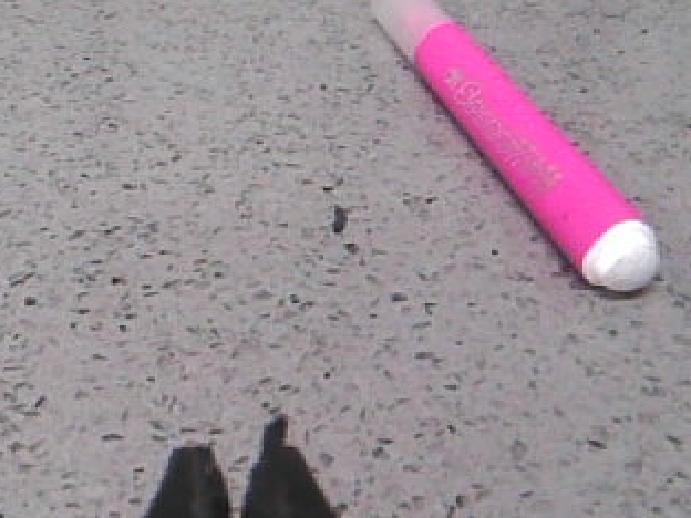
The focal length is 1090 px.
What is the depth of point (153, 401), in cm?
19.6
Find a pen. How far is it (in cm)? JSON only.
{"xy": [592, 224], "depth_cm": 21.7}
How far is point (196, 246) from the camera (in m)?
0.23
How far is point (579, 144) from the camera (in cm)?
26.7
